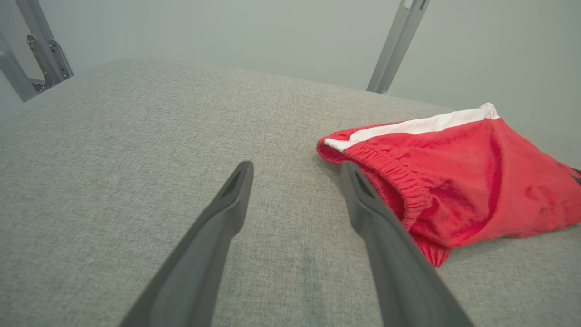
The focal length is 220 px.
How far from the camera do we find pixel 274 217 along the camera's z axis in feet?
0.51

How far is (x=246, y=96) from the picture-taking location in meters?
0.27

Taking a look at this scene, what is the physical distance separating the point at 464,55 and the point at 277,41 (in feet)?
1.62

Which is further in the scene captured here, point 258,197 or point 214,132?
point 214,132

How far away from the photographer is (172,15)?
545 millimetres

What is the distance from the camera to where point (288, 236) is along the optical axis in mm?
149

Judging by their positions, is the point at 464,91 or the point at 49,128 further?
the point at 464,91

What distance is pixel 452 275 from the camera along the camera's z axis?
14.5 centimetres

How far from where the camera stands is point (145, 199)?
153 mm

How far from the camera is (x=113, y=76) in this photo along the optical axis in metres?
0.27

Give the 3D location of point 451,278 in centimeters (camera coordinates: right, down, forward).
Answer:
(10.7, 8.0, 14.4)

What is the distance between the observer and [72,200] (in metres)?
0.14

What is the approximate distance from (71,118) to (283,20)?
19.32 inches

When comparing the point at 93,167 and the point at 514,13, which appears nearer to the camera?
the point at 93,167

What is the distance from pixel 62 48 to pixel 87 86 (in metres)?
0.60

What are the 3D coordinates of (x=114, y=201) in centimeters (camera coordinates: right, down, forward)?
(-12.0, 3.0, 14.8)

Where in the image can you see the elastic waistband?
(390, 181)

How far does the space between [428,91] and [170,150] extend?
0.71 metres
